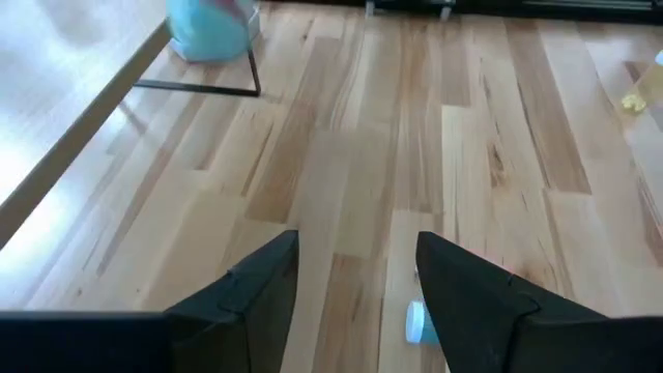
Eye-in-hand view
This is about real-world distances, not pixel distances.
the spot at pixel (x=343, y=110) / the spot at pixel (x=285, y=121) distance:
6.4 cm
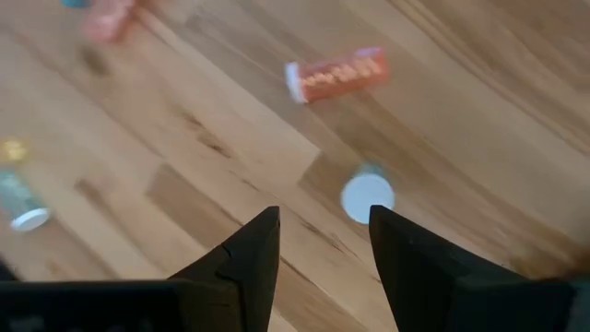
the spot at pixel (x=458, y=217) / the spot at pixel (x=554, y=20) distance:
13.4 cm
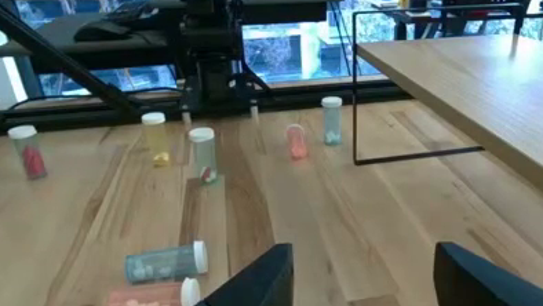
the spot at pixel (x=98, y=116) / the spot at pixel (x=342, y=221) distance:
46.9 cm
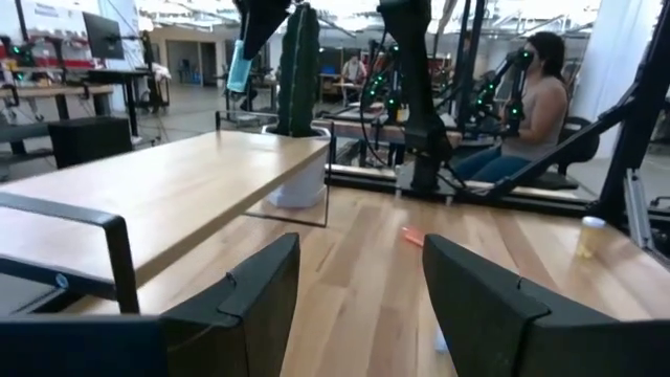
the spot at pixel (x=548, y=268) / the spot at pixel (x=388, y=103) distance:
147.1 cm
